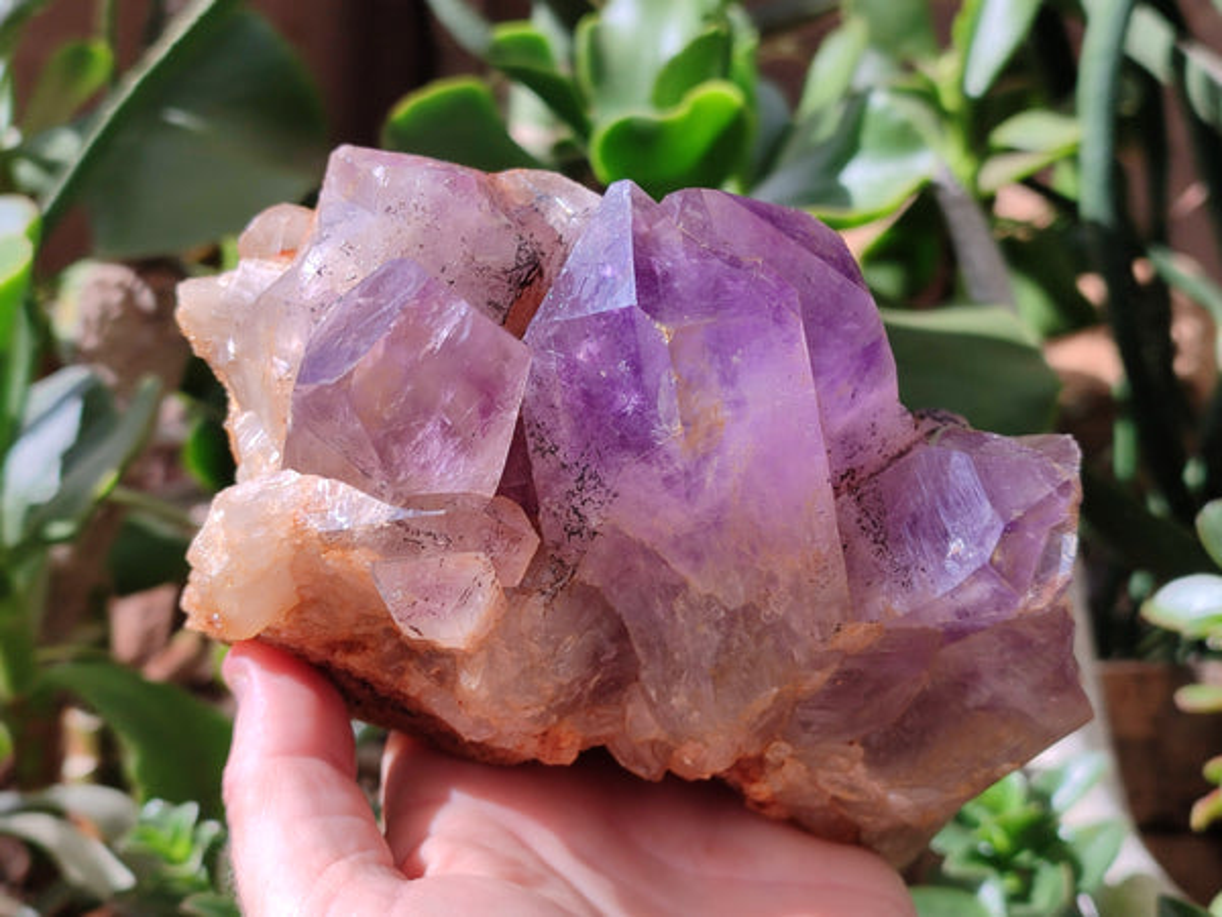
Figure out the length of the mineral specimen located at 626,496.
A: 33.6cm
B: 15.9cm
B
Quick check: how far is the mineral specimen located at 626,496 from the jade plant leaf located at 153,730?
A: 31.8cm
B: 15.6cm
B
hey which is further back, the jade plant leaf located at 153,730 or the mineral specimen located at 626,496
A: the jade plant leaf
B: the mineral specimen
A
